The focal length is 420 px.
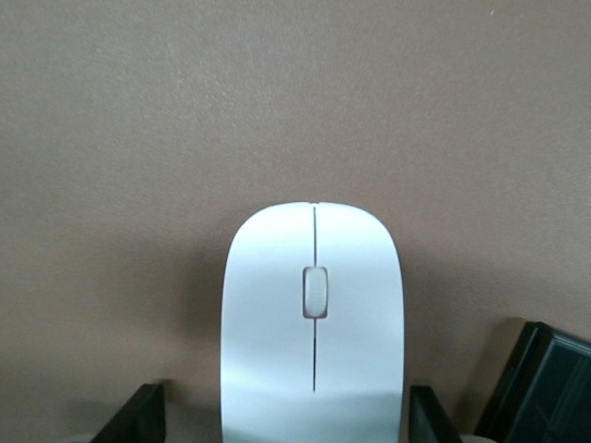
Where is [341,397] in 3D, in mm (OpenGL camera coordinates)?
(14, -55, -128)

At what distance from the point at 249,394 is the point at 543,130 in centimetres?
13.4

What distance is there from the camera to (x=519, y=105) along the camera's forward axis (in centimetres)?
14.4

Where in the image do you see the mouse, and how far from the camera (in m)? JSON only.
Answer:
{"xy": [312, 346], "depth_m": 0.128}

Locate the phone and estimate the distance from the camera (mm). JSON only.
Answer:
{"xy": [582, 407], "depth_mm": 141}

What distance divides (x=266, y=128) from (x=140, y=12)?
0.054 metres

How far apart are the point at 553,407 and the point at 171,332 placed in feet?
0.453

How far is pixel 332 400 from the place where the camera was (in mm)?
128

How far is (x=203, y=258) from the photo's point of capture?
148 millimetres

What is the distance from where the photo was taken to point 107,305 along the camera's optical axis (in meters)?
0.149

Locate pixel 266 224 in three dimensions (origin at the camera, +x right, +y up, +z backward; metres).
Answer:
(-0.009, -0.001, -0.133)

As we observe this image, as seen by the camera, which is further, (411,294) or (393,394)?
(411,294)

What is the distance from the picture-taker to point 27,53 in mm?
140

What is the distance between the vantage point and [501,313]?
0.498ft

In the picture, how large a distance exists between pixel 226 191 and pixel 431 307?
0.278 ft

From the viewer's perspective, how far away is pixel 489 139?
14.5cm

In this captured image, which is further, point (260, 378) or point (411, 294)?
point (411, 294)

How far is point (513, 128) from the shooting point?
0.145 meters
